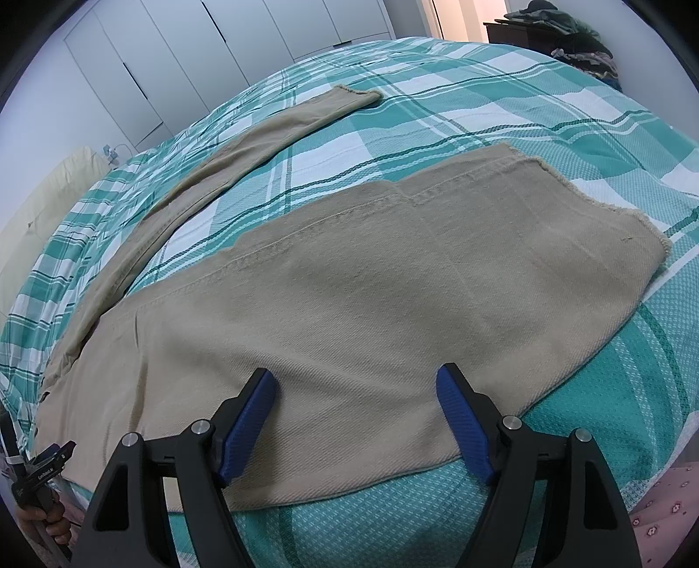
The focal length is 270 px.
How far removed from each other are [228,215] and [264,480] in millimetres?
239

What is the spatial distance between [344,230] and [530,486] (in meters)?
0.156

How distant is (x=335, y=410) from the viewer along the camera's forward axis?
104 millimetres

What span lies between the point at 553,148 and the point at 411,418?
23.6 cm

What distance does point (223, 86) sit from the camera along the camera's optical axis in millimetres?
1505

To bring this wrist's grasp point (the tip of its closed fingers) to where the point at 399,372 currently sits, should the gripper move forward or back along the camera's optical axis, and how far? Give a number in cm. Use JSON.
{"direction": "back", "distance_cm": 2.4}

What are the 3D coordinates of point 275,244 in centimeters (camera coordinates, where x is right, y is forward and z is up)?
(-5.4, 17.9, 3.9)

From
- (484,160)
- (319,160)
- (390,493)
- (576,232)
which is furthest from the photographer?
(319,160)

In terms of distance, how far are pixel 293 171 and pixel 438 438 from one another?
25.3 centimetres

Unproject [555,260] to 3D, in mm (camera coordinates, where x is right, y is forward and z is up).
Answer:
(101, 105, 20)

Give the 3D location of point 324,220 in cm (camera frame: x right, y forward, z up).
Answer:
(-1.9, 17.4, 5.4)

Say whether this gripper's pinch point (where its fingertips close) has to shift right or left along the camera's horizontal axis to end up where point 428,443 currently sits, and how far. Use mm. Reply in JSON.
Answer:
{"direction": "right", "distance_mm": 27}

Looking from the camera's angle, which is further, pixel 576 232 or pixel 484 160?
pixel 484 160

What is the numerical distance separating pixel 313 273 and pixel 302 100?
463 millimetres

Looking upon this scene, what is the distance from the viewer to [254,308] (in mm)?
150

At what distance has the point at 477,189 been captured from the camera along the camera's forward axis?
145 millimetres

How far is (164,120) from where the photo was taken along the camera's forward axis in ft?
5.054

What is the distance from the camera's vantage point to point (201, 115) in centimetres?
164.5

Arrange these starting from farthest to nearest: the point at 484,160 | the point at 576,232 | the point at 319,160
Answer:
the point at 319,160
the point at 484,160
the point at 576,232

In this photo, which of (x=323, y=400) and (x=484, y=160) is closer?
(x=323, y=400)

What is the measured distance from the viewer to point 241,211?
0.234 metres

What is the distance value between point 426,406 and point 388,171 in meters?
0.172

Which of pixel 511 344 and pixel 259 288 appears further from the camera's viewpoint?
pixel 259 288

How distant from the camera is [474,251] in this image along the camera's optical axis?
0.125 metres

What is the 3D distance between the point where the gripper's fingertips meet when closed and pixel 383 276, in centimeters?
5.1

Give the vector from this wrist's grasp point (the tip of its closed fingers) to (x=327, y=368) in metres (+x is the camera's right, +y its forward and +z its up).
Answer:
(-0.012, -0.017, 0.008)

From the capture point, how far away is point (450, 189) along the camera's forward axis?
0.153 meters
